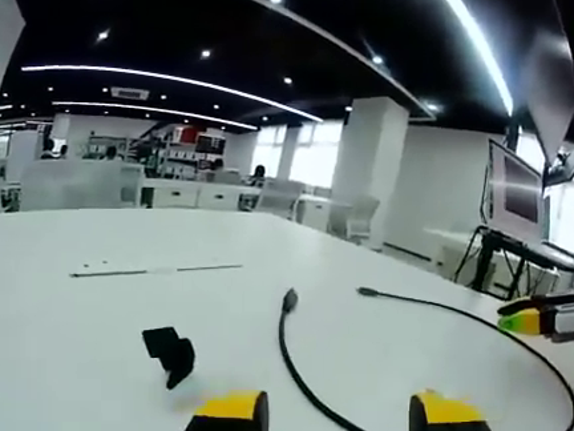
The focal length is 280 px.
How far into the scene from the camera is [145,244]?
0.522m

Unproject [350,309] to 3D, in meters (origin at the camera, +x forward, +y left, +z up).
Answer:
(0.363, -0.085, -0.128)

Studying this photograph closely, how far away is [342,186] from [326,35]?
2.530 m

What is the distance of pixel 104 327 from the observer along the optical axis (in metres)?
0.225

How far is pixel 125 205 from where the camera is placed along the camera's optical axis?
1933 millimetres

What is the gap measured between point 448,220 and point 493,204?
444.0cm

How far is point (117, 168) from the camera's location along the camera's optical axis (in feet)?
3.152

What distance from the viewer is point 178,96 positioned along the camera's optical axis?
5.833 m

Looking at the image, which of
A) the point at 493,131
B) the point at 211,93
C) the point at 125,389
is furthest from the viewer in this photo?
the point at 211,93

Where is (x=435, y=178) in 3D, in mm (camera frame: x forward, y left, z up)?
(4630, -2676, 753)

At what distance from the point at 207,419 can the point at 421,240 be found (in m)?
5.239

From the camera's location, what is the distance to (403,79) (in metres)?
3.493

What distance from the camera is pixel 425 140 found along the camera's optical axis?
4868mm

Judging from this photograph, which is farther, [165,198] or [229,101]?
[229,101]

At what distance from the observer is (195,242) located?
592 millimetres

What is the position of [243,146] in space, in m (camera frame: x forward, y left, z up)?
(6.585, 1.061, 1.652)

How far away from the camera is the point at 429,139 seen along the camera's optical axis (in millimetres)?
4809

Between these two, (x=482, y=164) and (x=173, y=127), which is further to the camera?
(x=173, y=127)

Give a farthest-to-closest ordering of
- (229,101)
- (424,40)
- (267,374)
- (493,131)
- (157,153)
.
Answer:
(229,101)
(157,153)
(493,131)
(424,40)
(267,374)

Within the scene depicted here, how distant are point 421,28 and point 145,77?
16.318ft

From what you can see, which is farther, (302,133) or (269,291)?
(302,133)

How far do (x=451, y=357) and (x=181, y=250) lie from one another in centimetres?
48.1

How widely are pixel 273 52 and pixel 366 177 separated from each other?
2.425 meters
